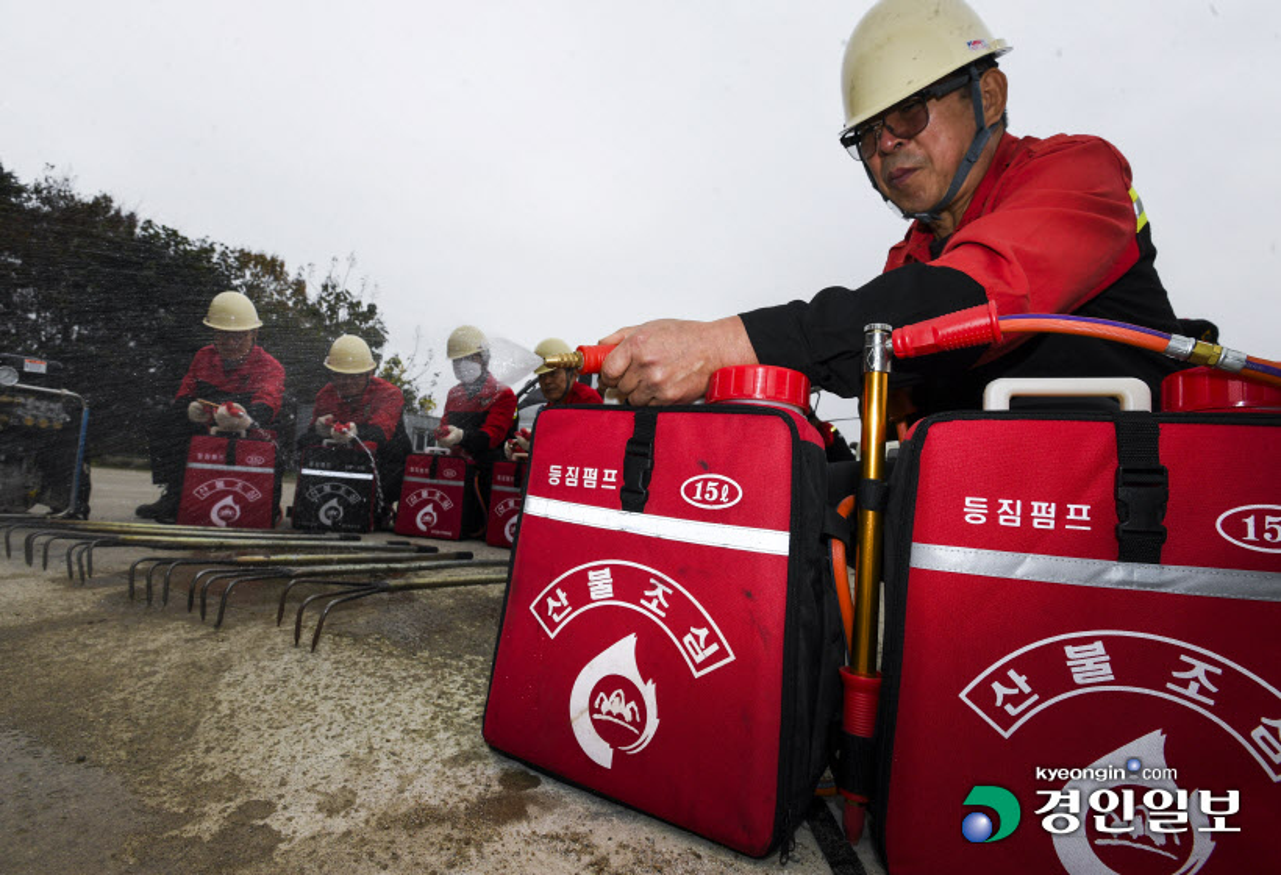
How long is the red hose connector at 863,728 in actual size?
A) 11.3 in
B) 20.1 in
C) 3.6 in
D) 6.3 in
D
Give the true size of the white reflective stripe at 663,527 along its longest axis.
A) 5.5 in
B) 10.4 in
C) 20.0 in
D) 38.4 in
B
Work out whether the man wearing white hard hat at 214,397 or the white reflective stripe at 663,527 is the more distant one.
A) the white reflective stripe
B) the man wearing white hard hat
B
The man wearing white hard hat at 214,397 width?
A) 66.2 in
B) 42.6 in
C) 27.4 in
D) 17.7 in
D
